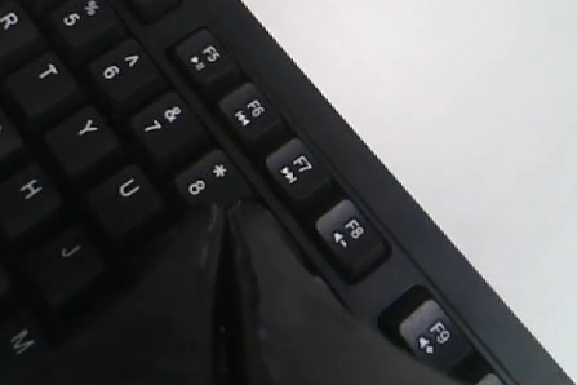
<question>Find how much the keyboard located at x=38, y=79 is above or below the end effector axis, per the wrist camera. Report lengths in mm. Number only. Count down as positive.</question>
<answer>-23</answer>
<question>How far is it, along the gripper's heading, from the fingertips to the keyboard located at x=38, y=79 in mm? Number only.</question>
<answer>55</answer>
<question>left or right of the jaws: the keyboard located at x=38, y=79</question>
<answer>left</answer>
